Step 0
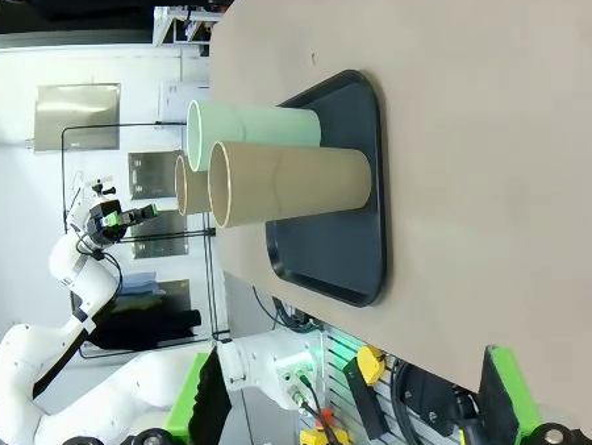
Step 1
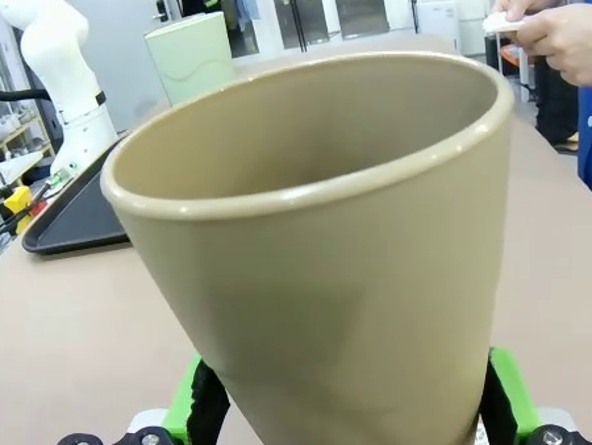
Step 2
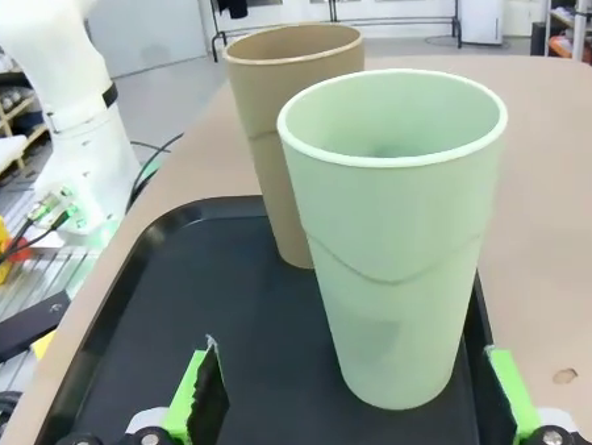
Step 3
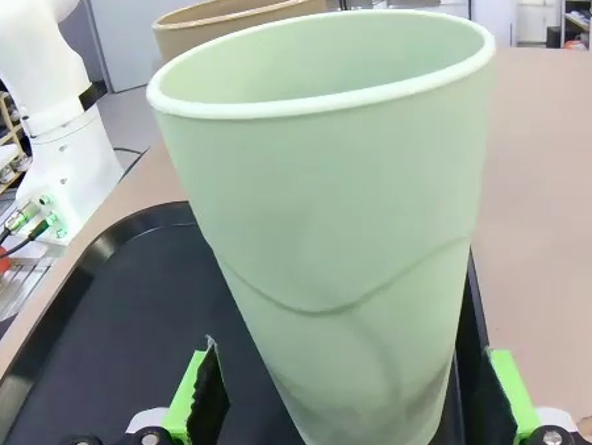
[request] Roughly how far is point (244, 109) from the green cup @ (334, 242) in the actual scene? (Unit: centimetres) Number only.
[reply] 3.3
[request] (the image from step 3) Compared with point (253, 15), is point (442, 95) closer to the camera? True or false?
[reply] true
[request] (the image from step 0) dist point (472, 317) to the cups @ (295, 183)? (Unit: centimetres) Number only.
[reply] 20.6
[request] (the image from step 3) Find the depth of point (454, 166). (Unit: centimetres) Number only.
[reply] 9.5
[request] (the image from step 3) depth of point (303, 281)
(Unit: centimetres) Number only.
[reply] 10.5
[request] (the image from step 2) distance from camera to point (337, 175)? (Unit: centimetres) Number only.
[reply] 15.0
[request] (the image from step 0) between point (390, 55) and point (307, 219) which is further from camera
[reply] point (307, 219)
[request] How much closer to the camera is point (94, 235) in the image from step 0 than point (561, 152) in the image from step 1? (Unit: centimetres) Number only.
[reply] 117.0
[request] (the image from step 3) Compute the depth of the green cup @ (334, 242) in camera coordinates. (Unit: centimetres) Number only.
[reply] 9.6
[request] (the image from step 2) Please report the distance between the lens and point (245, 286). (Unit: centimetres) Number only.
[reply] 33.9
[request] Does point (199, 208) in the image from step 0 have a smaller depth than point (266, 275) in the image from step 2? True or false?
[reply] false
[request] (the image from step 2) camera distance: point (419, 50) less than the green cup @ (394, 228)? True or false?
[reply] false
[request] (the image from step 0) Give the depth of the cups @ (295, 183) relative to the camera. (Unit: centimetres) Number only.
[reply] 45.8
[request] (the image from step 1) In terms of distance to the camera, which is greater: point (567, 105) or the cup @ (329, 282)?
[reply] point (567, 105)
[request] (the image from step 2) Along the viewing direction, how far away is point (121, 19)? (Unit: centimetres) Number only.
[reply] 368.0
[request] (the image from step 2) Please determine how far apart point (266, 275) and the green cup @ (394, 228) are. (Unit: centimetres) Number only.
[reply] 20.0
